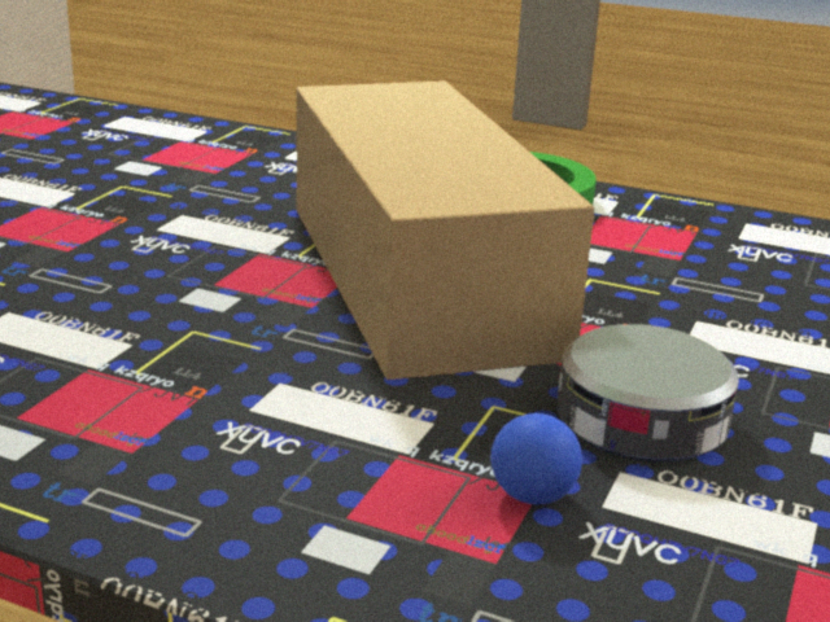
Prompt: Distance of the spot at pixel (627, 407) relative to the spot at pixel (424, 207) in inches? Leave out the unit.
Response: 5.7

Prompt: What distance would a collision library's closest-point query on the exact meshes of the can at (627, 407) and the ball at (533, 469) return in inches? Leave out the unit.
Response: 1.2

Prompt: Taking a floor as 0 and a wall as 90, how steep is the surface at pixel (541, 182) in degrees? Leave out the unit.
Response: 0

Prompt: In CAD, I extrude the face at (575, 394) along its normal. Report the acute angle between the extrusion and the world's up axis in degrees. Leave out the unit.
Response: 90

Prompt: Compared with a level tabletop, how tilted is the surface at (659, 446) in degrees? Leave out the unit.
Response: 90

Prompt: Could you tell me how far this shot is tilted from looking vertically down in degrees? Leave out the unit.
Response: 65

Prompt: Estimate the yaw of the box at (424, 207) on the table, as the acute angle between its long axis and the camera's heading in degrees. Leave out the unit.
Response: 17

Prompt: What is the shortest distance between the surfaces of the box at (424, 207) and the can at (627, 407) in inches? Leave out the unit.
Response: 0.9

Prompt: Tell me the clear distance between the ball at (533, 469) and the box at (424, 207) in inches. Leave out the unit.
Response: 3.8

